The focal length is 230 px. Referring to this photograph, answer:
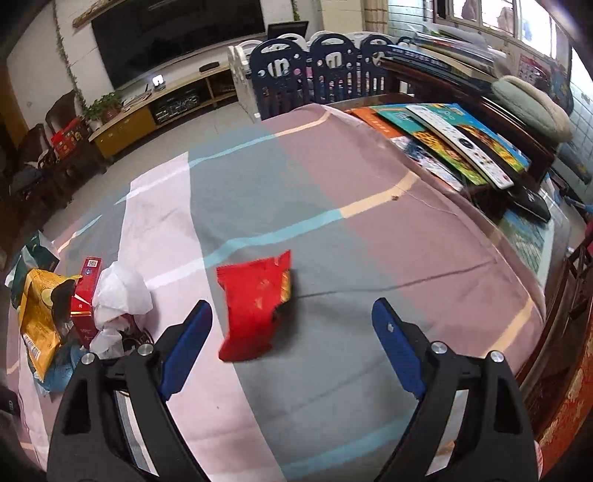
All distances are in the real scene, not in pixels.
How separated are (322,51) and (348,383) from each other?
1.557 metres

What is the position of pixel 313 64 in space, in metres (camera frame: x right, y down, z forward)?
(0.122, -1.087, 1.093)

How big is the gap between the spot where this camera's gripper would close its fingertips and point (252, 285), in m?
0.041

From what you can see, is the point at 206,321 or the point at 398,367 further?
the point at 206,321

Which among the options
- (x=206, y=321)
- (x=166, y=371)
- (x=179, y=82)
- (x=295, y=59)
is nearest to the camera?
(x=166, y=371)

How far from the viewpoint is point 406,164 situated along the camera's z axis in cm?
25.0

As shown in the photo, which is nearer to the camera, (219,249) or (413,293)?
(413,293)

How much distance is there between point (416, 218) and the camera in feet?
0.699

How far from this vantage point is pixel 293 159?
0.991ft

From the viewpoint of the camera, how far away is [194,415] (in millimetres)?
131

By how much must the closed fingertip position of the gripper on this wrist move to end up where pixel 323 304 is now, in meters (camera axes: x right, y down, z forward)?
(0.023, 0.015, 0.049)

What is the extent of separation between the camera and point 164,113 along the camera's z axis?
1574 mm

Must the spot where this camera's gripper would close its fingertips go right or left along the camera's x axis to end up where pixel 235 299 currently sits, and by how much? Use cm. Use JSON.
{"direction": "left", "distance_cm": 4.2}

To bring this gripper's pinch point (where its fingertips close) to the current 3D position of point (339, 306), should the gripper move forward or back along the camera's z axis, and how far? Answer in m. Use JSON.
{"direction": "forward", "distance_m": 0.047}

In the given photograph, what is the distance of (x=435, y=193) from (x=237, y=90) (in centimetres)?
194.1

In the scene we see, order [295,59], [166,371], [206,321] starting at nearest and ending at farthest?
[166,371] → [206,321] → [295,59]

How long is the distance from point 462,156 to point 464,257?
0.156 meters

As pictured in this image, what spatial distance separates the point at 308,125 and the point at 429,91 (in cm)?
37.5

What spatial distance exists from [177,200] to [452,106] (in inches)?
22.44

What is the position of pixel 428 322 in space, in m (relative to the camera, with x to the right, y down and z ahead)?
(0.110, 0.066, 0.154)

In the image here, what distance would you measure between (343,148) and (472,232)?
20.8cm

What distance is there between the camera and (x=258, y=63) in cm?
98.9

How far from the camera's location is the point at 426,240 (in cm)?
19.6

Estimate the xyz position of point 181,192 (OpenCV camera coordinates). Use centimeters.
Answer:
(-16.3, -7.1, 29.8)

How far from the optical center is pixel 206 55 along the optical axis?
1.605 m

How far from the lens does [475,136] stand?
0.810 ft

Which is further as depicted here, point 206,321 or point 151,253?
point 151,253
